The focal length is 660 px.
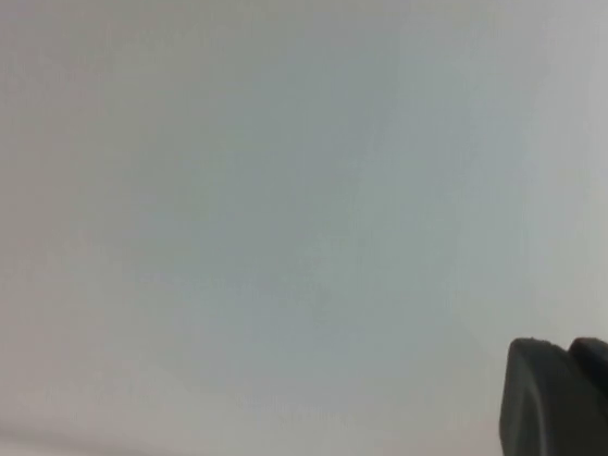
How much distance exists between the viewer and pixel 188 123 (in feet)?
1.873

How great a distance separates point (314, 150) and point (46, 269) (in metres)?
0.274

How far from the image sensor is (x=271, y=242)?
612 millimetres

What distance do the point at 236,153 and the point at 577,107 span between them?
29.3cm

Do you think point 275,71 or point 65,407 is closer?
point 275,71

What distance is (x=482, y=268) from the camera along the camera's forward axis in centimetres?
62.4

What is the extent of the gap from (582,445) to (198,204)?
0.540 meters

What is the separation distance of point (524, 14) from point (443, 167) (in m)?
0.137

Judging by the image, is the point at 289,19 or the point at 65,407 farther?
the point at 65,407

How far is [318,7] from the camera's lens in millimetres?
529

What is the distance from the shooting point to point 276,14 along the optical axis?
532mm

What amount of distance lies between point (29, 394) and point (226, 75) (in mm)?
380

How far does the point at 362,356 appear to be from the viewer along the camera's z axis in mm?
650

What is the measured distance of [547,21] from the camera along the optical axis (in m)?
0.537

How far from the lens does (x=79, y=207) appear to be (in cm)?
60.0

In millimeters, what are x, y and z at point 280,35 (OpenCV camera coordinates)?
(-19, -155, 539)

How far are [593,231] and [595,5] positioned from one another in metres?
0.197

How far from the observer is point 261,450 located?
2.260ft

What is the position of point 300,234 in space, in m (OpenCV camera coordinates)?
(-0.003, 0.006, 0.609)

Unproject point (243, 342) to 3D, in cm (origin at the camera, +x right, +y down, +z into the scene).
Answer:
(-6.0, 11.3, 64.7)
